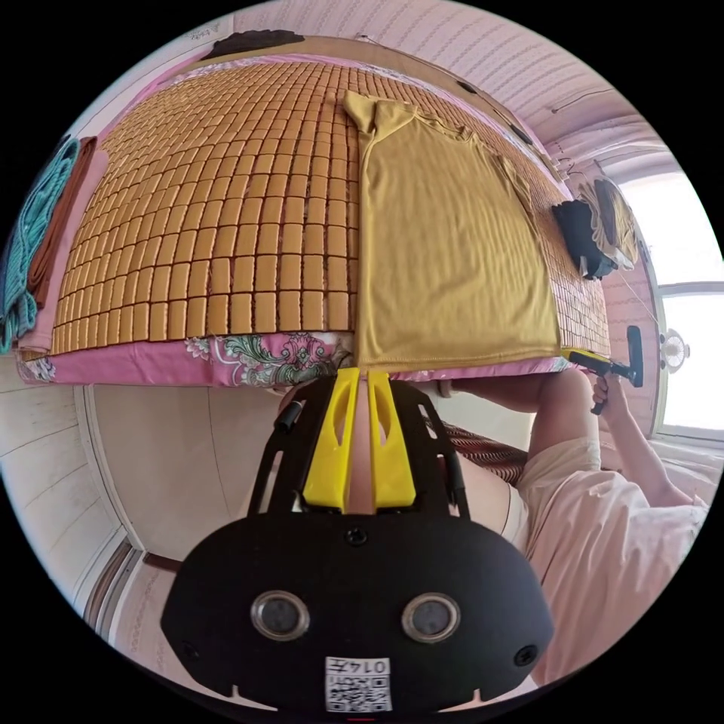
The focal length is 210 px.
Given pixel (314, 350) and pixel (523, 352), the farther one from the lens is pixel (523, 352).
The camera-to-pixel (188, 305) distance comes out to 0.140 m.
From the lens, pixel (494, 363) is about 0.234 m away.
